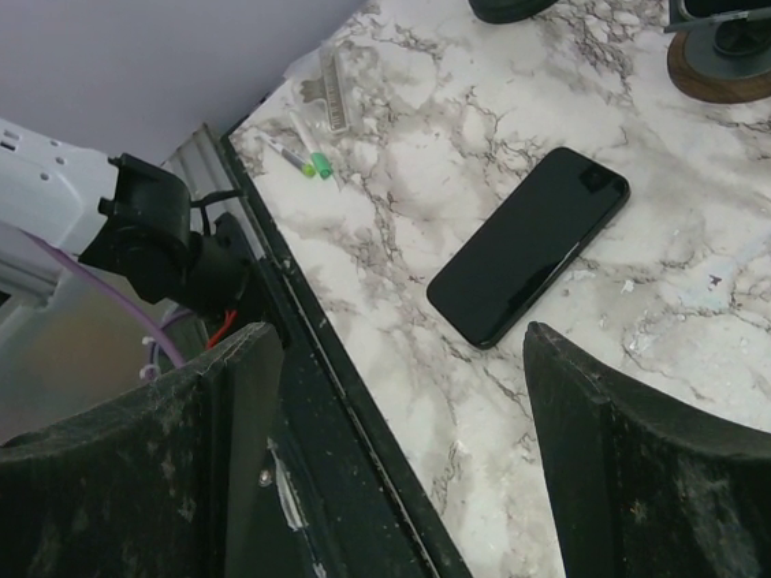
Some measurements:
**Annotating this image, I draw a line starting at the black phone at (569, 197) and ending at the gripper. Does it head right or left?**
left

**Does moving the black phone to the image centre require decreasing its x-coordinate?**
yes

**Suppose you trimmed away the right half of the picture. Would most of the round brown stand at (711, 90) remain?**
no

